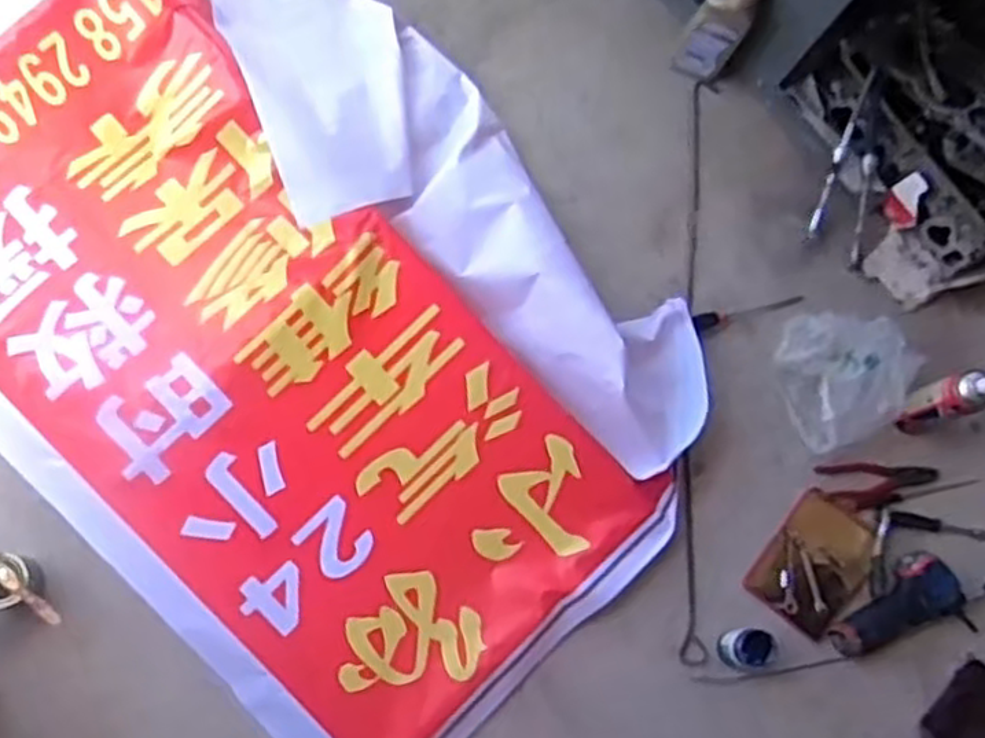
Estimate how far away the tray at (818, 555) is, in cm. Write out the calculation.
Endpoints: (868, 516), (791, 626)
Actual size ≈ 20.7 cm
Size in pixels = sqrt((868 - 791)^2 + (626 - 516)^2) = 134 px
Focal length ≈ 900 px
Distance from the camera = focal length * actual size / size in pixels = 900 * 20.7 / 134 = 139.0 cm
